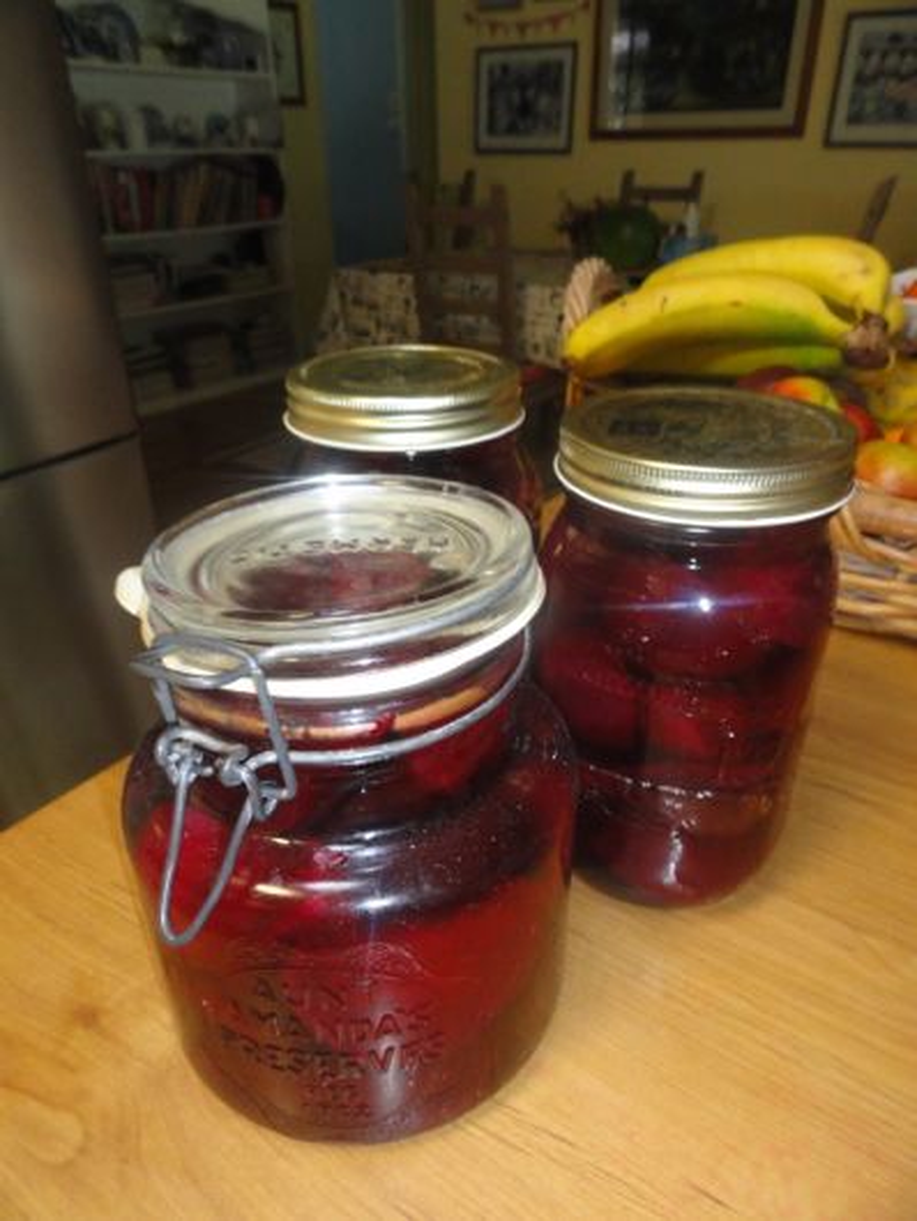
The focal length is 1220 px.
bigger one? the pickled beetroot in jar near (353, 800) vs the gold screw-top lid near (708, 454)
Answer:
The pickled beetroot in jar.
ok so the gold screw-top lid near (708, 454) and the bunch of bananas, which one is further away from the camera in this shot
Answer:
The bunch of bananas.
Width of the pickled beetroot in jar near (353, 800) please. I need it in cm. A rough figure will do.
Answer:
12 centimeters.
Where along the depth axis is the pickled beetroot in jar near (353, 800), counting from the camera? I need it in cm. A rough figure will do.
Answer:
32 centimeters.
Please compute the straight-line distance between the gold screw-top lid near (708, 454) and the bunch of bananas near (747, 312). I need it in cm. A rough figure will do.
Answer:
23 centimeters.
